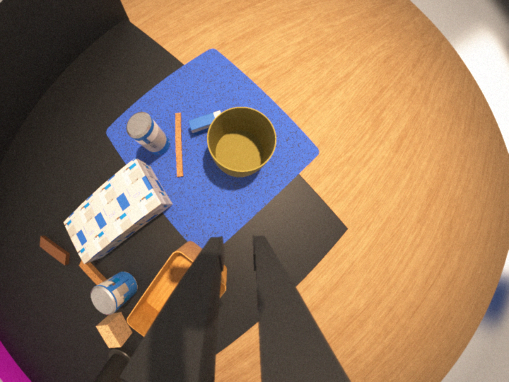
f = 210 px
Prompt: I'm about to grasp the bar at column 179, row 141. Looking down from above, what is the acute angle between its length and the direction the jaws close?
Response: 85 degrees

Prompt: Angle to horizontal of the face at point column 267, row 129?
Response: 89 degrees

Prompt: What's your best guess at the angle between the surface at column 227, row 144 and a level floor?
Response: 0 degrees

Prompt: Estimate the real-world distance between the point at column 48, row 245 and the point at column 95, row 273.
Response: 19.9 centimetres

